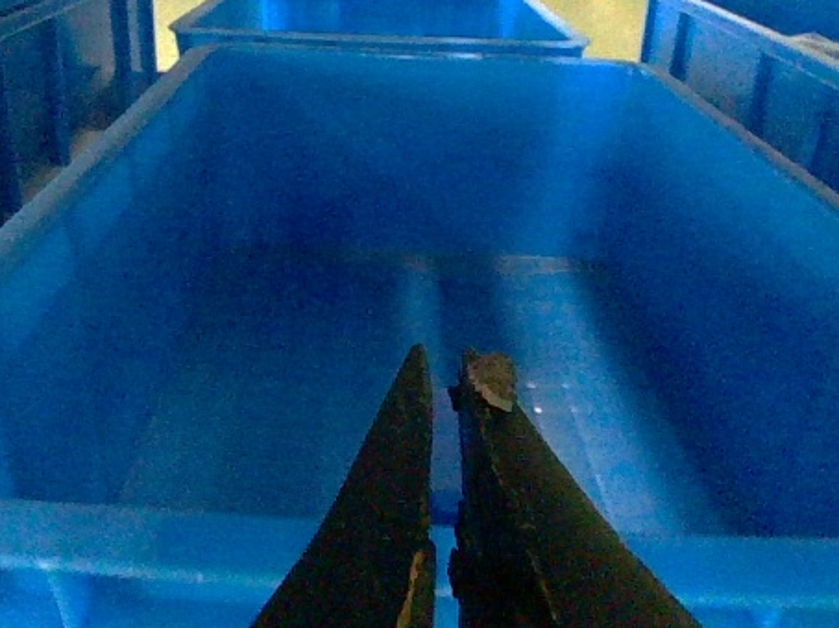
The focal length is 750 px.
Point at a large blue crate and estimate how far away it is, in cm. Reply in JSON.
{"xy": [409, 13], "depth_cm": 94.7}
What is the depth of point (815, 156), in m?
0.565
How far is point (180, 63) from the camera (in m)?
0.471
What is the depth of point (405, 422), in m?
0.083
